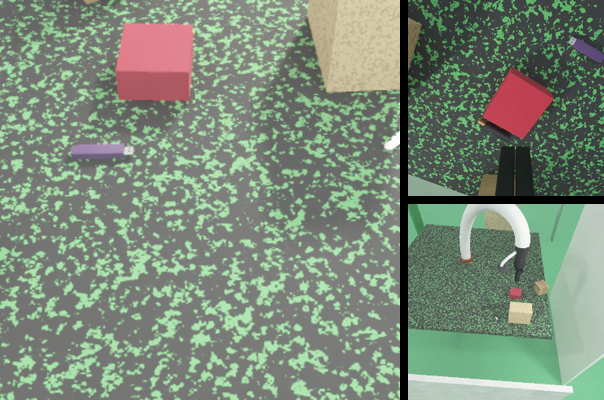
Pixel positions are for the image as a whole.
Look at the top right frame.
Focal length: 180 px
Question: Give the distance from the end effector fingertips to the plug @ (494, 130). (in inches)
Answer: Something like 4.8 inches.

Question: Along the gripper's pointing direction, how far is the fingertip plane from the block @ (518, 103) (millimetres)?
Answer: Looks like 91 millimetres.

